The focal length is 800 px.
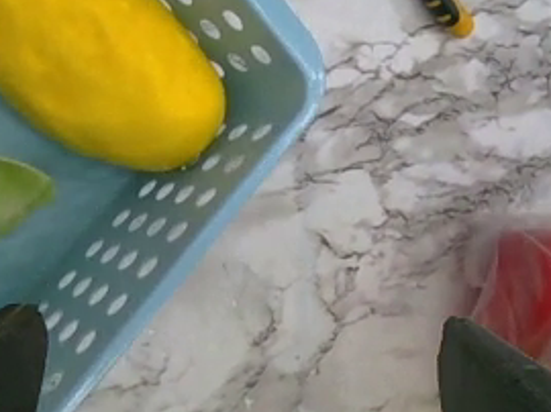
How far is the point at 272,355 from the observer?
35.7 cm

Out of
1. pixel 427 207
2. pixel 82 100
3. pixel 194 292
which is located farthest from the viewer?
pixel 427 207

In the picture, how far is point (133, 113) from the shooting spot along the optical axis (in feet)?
0.837

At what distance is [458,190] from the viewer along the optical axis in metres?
0.409

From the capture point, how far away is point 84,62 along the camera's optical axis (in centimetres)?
24.7

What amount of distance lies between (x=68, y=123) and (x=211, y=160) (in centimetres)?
5.0

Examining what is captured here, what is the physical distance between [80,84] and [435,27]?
20.9cm

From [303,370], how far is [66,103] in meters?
0.175

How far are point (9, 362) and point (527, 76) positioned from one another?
14.33 inches

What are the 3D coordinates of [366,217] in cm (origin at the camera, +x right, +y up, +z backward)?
(4.3, -0.5, -38.0)

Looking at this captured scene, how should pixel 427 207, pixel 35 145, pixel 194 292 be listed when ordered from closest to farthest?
1. pixel 35 145
2. pixel 194 292
3. pixel 427 207

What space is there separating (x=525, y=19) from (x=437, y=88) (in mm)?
73

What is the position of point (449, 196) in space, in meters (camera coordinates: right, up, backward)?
(0.088, 0.004, -0.407)

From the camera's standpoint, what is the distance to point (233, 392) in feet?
1.140

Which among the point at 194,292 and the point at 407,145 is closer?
the point at 194,292

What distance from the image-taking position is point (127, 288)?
0.246 m

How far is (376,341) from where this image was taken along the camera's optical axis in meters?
0.387

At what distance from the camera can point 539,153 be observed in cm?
43.9

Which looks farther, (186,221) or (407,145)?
(407,145)

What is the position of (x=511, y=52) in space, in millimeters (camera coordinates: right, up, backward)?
(124, 81, -424)

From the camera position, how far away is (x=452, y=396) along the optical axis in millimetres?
135

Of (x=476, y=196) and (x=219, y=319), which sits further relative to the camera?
(x=476, y=196)

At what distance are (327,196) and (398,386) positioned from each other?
4.12 inches
